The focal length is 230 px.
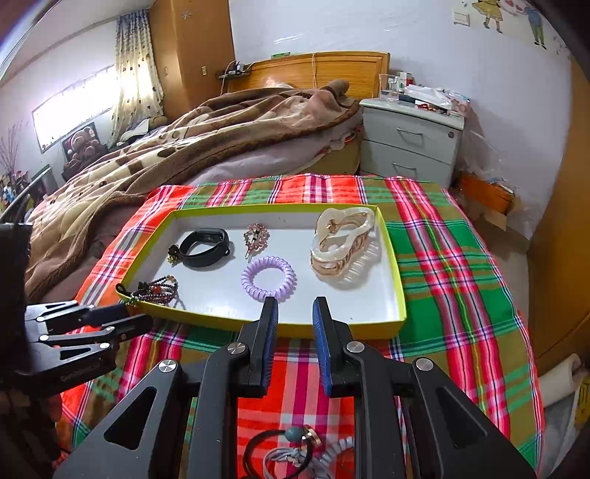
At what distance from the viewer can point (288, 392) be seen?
146 millimetres

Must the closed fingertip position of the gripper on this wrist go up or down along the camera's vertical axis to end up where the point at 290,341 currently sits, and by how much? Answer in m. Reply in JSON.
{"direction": "down", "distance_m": 0.042}

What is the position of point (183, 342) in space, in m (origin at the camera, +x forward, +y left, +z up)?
(0.180, 0.102, -0.088)

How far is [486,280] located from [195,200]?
0.443m

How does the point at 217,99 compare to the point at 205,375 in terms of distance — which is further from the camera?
the point at 217,99

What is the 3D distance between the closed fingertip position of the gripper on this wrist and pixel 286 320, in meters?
0.069

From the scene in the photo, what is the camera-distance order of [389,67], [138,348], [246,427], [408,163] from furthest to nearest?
[389,67]
[408,163]
[138,348]
[246,427]

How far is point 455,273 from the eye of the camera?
0.670 ft

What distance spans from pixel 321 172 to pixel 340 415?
76.1 cm

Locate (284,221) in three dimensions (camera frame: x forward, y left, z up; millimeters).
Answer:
(283, 11, 33)

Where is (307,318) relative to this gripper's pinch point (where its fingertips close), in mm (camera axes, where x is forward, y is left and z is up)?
(63, -11, -25)

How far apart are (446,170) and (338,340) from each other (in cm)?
84.2

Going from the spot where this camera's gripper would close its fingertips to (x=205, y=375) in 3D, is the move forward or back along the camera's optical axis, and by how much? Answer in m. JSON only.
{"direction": "back", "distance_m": 0.069}

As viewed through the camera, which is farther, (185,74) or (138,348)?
(185,74)

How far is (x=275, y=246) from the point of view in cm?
26.2

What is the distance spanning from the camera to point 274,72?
1291 mm

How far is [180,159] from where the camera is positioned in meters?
0.520

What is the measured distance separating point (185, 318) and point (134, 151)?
1193 mm

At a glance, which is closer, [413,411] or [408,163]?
[413,411]

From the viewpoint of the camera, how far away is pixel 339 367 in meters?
0.070

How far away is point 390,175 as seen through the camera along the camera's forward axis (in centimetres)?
82.3

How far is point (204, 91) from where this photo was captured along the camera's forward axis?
1524 millimetres

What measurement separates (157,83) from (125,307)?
103.76 inches

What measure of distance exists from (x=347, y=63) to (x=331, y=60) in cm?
11.8

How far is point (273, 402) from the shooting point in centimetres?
14.1

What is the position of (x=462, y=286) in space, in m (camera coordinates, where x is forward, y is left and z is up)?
(0.193, -0.182, -0.042)

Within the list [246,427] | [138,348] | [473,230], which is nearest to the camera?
[246,427]
